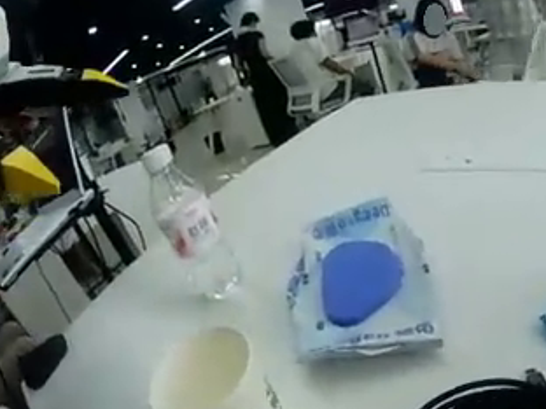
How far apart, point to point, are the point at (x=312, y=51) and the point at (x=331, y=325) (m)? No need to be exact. Approx. 2.92m
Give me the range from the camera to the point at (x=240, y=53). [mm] Approx. 3614mm
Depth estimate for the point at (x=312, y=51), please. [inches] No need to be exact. Approx. 113in
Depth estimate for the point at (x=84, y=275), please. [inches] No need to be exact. Approx. 71in
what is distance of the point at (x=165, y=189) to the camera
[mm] Approx. 369mm
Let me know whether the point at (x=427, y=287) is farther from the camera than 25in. No
